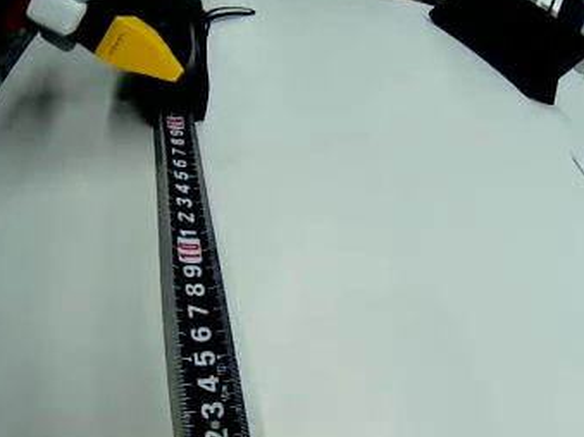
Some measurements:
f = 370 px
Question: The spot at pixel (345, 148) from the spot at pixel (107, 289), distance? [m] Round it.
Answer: About 0.17 meters.

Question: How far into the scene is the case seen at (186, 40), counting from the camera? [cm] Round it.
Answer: Estimated at 19 centimeters.

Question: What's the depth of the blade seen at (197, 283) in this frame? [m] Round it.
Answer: 0.14 meters.

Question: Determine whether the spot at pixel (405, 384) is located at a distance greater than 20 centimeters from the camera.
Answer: no

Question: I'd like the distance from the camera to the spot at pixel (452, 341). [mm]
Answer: Approximately 160 millimeters.

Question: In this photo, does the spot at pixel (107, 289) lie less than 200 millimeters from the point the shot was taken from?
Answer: yes

